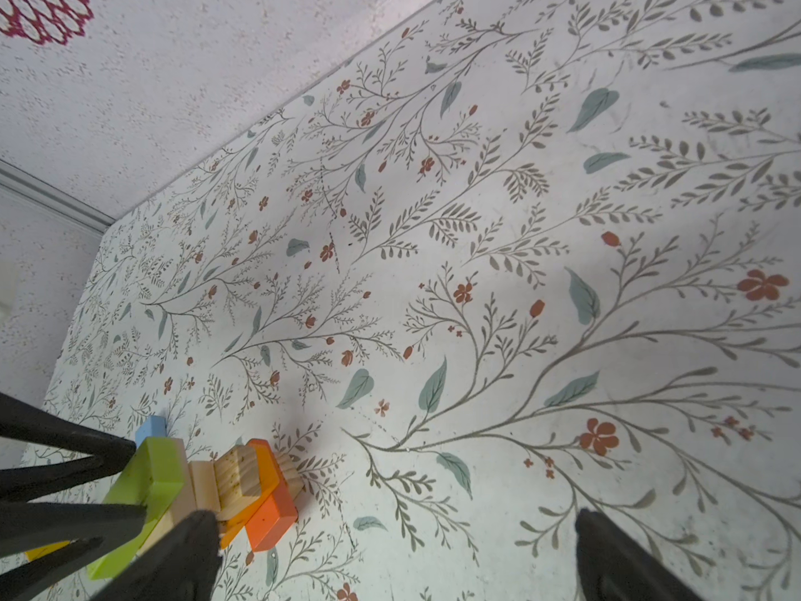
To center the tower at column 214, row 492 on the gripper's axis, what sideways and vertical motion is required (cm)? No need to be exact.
You'd move 10 centimetres to the left and 9 centimetres down.
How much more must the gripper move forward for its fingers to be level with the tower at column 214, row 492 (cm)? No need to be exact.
About 9 centimetres, forward only.
